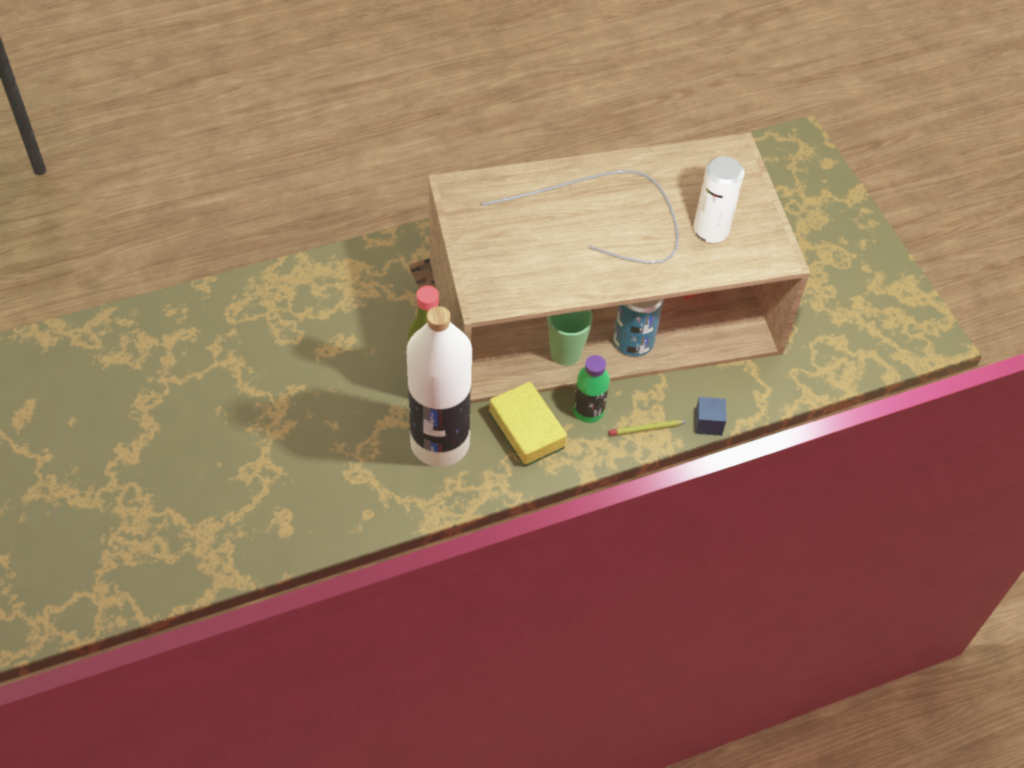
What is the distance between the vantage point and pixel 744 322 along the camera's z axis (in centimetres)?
222.5

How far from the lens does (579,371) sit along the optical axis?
81.36 inches

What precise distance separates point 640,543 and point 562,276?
518mm

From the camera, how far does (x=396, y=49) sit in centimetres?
344.0

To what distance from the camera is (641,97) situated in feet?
11.078

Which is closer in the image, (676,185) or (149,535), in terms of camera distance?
(149,535)

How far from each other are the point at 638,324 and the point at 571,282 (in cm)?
15.3

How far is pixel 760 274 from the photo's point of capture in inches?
79.97

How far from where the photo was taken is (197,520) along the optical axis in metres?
2.001

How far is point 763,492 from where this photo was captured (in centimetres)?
164.8

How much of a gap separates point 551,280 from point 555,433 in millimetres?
227

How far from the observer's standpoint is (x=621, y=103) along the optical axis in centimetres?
336.2

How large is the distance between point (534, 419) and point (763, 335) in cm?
41.0

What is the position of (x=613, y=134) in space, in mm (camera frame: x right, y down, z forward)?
(240, -589, 3303)

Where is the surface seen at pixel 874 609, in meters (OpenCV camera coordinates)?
(0.562, 0.349, 2.169)

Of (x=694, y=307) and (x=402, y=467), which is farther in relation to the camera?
(x=694, y=307)

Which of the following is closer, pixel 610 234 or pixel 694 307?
pixel 610 234

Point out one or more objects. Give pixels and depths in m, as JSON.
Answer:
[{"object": "cube", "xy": [710, 416], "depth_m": 2.085}]
